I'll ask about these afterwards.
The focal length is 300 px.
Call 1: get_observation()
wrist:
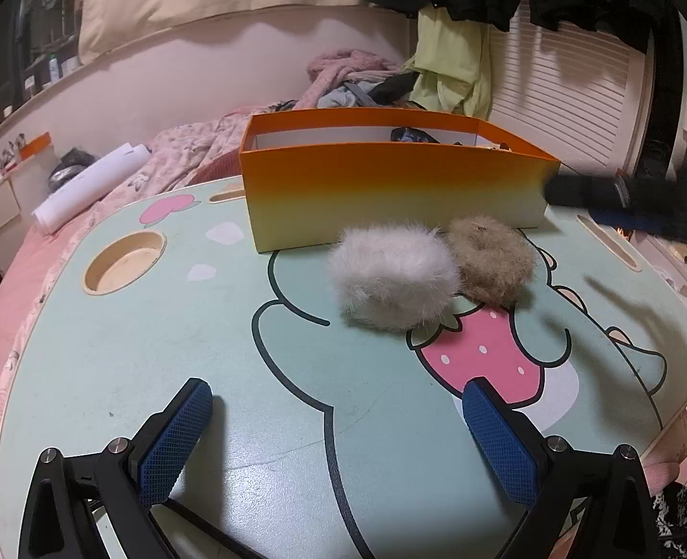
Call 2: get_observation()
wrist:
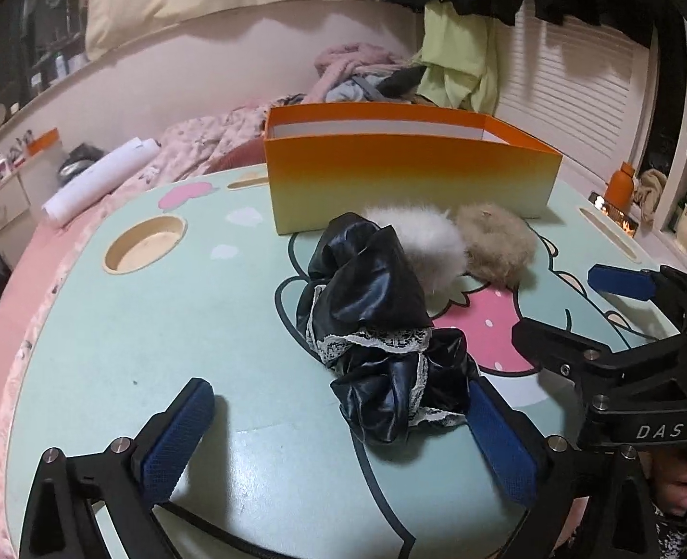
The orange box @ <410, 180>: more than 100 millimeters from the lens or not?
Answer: Yes.
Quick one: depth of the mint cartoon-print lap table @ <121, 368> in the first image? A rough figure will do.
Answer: About 113 millimeters.
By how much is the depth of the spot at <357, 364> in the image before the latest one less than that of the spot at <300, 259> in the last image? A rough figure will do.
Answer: 53 millimeters.
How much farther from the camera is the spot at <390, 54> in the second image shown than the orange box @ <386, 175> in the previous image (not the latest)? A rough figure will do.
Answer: 909 millimeters.
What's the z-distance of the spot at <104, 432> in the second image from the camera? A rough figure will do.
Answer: About 89 millimeters.
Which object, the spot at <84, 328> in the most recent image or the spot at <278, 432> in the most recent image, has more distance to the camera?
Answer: The spot at <84, 328> in the most recent image.
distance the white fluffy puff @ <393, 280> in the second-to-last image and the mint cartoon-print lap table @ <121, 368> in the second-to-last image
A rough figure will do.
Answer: About 138 millimeters.
